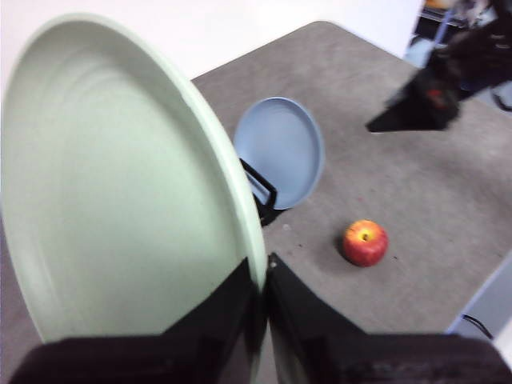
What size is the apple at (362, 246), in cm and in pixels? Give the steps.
Physical span ≈ 7.5 cm
Edge pixels: (354, 263), (375, 222)
Span in pixels = √((375 − 354)² + (263 − 222)²) = 46 px
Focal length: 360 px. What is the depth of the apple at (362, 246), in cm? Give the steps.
Distance = focal length × physical span ÷ span in pixels = 360 × 7.5 ÷ 46 = 58.7 cm
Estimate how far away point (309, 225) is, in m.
0.67
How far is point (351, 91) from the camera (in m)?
0.91
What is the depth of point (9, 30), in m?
0.58
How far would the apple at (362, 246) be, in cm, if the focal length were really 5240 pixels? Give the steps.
Distance = focal length × physical span ÷ span in pixels = 5240 × 7.5 ÷ 46 = 854.3 cm
